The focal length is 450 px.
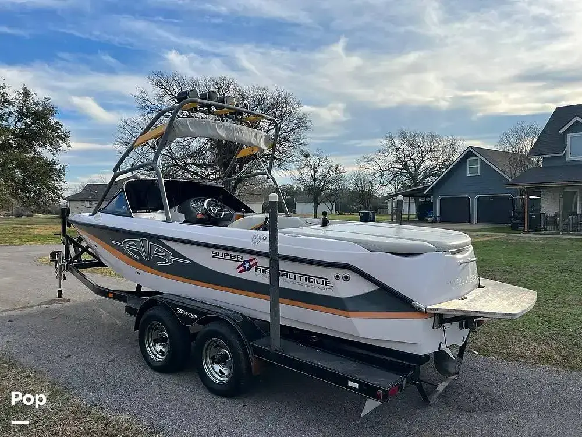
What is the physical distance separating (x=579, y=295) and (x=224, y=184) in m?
6.06

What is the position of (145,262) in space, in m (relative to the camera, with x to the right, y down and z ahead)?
(-1.64, 0.49, 5.05)

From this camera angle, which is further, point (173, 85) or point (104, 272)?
point (173, 85)

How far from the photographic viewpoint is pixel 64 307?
7.21m

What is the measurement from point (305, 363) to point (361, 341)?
48 centimetres

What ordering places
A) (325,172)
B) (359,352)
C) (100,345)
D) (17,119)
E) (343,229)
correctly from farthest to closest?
(325,172), (17,119), (100,345), (343,229), (359,352)

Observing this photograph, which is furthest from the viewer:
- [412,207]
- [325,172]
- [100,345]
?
[412,207]

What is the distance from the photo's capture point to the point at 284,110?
25.5 meters

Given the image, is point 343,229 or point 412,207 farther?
point 412,207

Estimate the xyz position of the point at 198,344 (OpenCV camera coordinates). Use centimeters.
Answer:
(-85, 116, 414)

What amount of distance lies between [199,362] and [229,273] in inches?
33.7

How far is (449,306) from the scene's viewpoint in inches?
130

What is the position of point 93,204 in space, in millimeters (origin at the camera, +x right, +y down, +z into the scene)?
(-26922, -1864, 61125)

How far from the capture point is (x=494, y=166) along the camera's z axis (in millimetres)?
27812

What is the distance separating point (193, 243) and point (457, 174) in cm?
2846

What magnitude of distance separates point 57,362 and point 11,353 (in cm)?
72

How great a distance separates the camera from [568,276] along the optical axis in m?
9.16

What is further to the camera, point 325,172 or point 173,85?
point 325,172

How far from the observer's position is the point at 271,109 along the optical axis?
2522 cm

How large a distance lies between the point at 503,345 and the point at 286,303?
3.00 meters

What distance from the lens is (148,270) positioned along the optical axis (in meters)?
5.05

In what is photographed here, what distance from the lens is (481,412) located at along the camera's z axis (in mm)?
3689

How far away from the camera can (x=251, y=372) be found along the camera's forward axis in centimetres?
376
